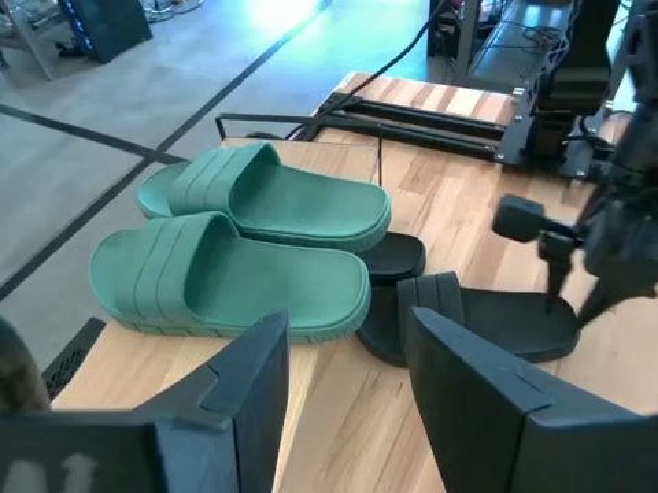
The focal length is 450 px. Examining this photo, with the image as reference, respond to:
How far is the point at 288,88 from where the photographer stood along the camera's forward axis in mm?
2708

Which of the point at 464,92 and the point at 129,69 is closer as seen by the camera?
the point at 464,92

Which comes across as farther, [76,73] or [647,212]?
[76,73]

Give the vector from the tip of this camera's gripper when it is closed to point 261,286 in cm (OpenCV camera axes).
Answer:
(-6.2, 1.4, 25.8)

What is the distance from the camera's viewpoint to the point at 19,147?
2588mm

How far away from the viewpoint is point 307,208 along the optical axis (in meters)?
0.424

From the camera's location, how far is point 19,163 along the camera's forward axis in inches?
97.39

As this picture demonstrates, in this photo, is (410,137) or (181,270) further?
(410,137)

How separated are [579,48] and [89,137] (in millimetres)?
2705

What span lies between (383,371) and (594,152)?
478 millimetres

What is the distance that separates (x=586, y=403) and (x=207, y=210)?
37.8 cm

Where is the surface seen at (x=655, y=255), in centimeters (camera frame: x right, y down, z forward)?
(23.0, 0.6, 31.9)

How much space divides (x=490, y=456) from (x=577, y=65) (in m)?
0.612

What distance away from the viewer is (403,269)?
545 millimetres

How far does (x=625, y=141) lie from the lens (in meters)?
0.356

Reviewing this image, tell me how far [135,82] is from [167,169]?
2.955 m

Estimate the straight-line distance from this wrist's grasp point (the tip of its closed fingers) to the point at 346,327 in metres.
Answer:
0.233

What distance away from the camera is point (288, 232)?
0.401 m

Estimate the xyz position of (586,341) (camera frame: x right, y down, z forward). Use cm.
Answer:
(28.6, 10.6, 50.3)

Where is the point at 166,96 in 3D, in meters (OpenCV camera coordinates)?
(-1.045, -0.964, 2.808)

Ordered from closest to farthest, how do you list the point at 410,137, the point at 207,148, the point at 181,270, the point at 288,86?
the point at 181,270 < the point at 410,137 < the point at 207,148 < the point at 288,86

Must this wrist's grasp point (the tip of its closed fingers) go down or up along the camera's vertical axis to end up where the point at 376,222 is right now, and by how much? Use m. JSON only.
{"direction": "up", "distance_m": 0.041}

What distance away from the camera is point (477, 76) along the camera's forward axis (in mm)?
2392

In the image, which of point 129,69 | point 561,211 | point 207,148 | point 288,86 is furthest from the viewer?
point 129,69

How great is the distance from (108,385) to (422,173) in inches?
21.50

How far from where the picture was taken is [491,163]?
71.8cm

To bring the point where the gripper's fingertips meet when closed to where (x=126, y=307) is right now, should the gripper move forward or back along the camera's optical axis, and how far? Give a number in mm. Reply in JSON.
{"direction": "forward", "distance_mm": 248}
